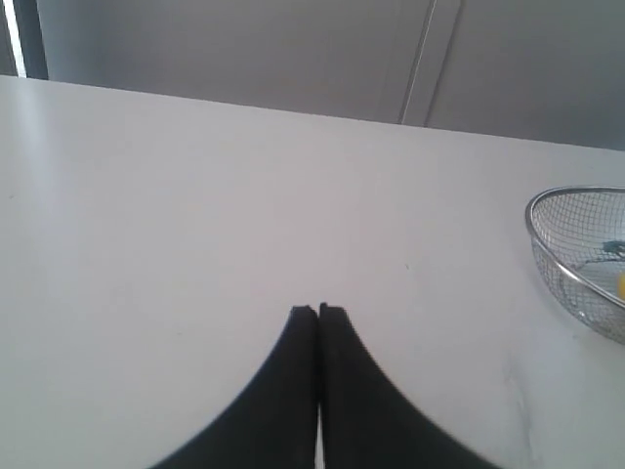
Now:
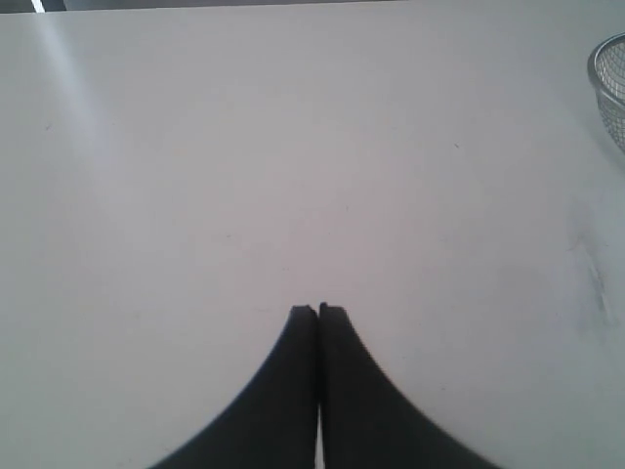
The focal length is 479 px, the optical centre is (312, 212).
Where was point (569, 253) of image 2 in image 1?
[502, 386]
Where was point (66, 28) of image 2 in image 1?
[47, 97]
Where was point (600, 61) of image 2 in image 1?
[535, 209]
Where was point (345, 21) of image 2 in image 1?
[316, 131]
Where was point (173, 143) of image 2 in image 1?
[139, 228]
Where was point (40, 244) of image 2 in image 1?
out of view
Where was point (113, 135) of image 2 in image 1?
[80, 212]
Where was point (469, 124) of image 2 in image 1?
[419, 246]
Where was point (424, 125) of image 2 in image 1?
[379, 241]
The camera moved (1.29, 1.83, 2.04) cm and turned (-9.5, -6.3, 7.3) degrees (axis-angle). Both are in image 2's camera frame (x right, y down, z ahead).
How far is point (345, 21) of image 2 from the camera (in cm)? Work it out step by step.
Same point in image 1: (316, 131)
Lens distortion: small
Without the rotation = (316, 131) rotated by (9.5, 6.3, -7.3) degrees = (354, 42)
Shift in y = 42 - 21 = 21 px
Pixels from centre = 42 - 212 = -170 px
Depth = (focal length * move down - pixels from centre * move ahead) / shift = (479 * 1.83 - (-170) * 2.04) / 21 = (876.57 - (-346.8)) / 21 = 1223.37 / 21 = 58.3 cm
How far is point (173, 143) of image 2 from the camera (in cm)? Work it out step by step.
Same point in image 1: (139, 228)
Lens distortion: small
Without the rotation = (139, 228) rotated by (9.5, 6.3, -7.3) degrees = (194, 167)
Shift in y = 167 - 143 = 24 px
Pixels from centre = 167 - 212 = -45 px
Depth = (focal length * move down - pixels from centre * move ahead) / shift = (479 * 1.83 - (-45) * 2.04) / 24 = (876.57 - (-91.8)) / 24 = 968.37 / 24 = 40.3 cm
